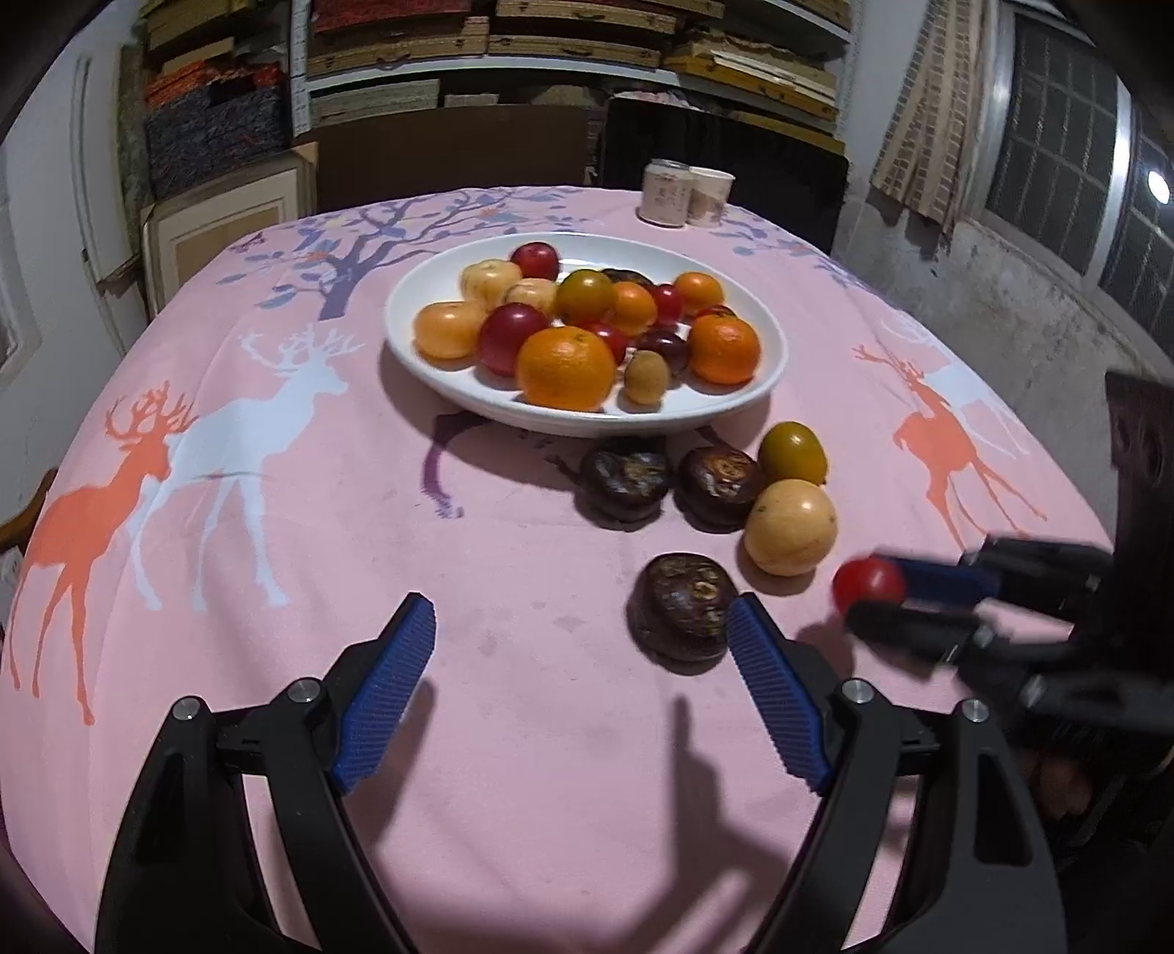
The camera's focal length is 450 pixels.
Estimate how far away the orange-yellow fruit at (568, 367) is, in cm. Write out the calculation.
True span ~ 4.6 cm
Edges: (516, 359), (615, 376)
Span in the image = sqrt((615 - 516)**2 + (376 - 359)**2) = 100 px
Distance from the camera = focal length * true span / span in the image = 450 * 4.6 / 100 = 20.7 cm
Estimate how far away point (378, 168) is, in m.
0.982
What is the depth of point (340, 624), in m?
0.143
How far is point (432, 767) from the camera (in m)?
0.117
